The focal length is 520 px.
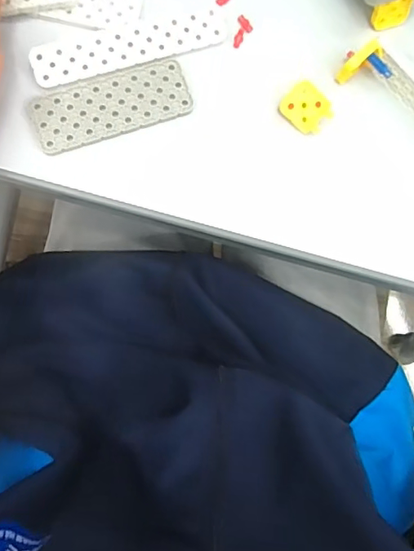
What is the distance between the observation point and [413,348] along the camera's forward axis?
0.90 meters

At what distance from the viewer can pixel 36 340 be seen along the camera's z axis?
1.416 feet

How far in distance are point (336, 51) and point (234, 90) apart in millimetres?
73

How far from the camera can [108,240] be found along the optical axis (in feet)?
1.51

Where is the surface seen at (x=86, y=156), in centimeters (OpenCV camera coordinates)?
(-7.6, -7.5, 32.4)

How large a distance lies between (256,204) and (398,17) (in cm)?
15.8

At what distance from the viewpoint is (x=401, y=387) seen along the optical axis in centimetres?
46.4

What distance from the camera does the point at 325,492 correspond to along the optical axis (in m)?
0.29

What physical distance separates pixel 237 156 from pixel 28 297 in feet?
0.70

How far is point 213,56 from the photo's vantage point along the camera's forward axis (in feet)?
1.11

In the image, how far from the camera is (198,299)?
0.42m

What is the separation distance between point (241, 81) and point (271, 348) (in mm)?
216

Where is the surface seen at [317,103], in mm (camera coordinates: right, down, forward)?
(70, -110, 331)

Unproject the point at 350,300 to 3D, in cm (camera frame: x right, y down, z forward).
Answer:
(12.9, 2.2, 47.5)

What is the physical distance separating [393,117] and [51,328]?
1.002 ft

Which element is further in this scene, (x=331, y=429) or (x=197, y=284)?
(x=197, y=284)

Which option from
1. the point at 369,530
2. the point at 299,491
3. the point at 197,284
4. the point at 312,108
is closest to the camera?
the point at 369,530

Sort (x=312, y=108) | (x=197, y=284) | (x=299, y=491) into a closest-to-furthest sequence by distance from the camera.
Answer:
1. (x=299, y=491)
2. (x=312, y=108)
3. (x=197, y=284)

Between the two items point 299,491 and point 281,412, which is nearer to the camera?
point 299,491

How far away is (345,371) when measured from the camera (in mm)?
456

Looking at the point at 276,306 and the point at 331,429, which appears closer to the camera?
the point at 331,429

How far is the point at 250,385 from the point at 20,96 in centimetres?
23.7

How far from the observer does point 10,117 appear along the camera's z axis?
0.32 metres
